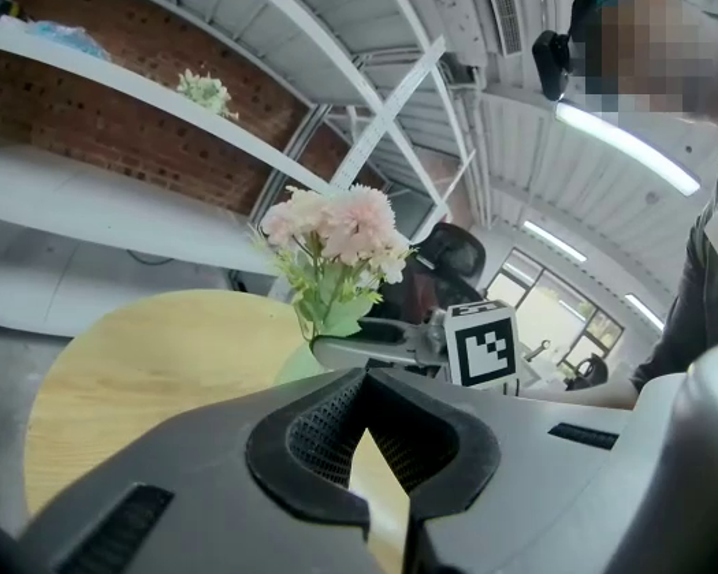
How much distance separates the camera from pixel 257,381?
11.3 inches.

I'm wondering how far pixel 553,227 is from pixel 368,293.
Somewhere around 189.1 inches.

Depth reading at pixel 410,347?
Around 7.4 inches.

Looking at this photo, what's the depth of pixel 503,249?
187.8 inches.

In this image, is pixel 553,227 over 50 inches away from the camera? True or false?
True.

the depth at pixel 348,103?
The camera is 30.3 inches from pixel 348,103.

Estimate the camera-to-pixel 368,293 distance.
Around 7.5 inches.

